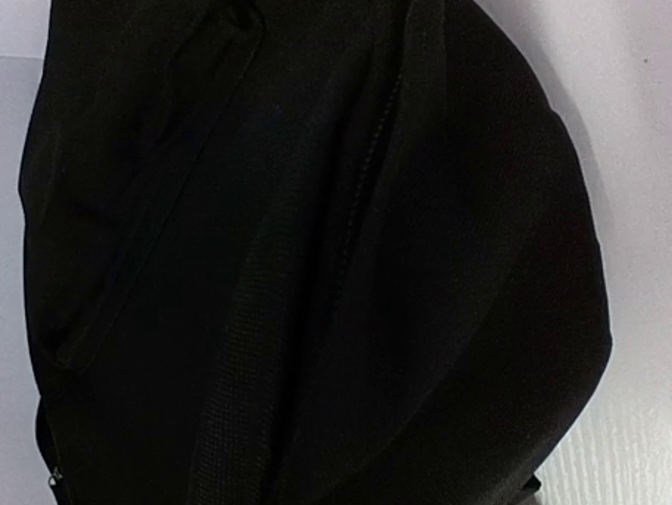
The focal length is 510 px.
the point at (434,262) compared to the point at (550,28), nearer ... the point at (434,262)
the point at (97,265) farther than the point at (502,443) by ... 5.1 in
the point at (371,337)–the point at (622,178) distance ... 4.2 in
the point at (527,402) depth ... 5.5 in
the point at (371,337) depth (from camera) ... 5.7 in
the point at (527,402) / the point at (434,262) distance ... 2.0 in
